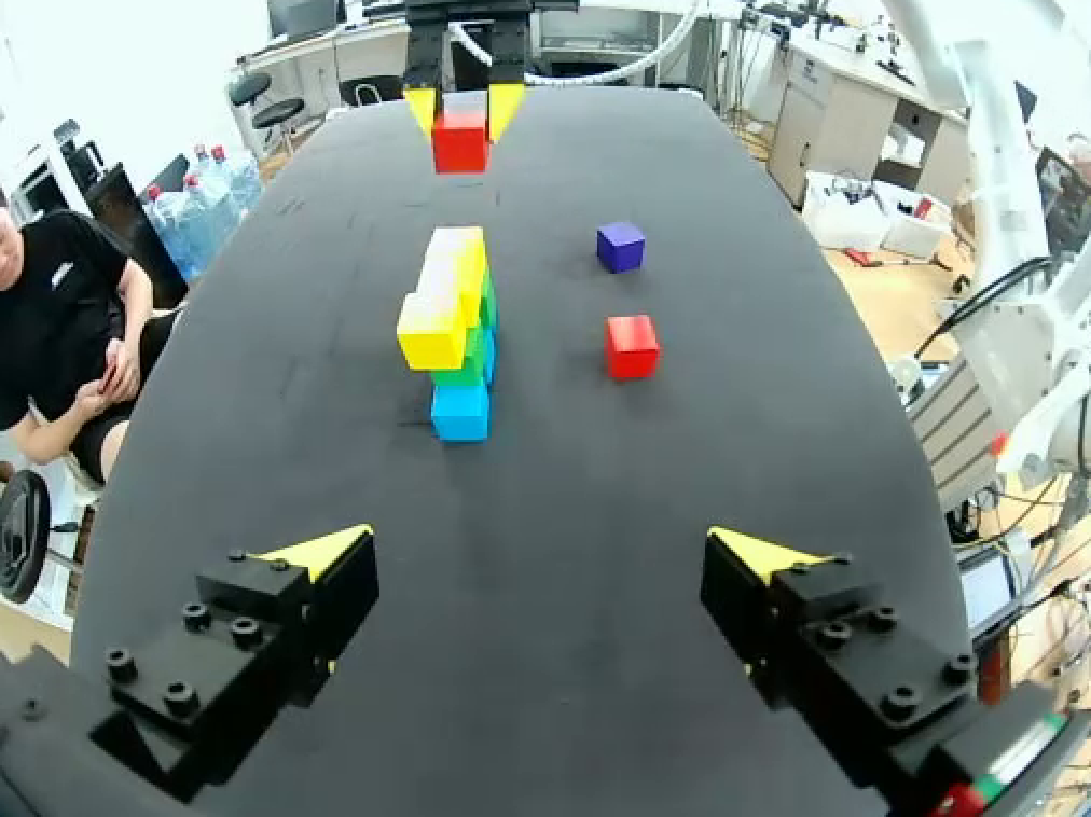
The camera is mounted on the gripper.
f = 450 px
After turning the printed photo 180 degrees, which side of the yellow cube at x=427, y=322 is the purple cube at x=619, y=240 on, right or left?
left
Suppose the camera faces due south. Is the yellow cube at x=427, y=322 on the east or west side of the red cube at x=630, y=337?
east
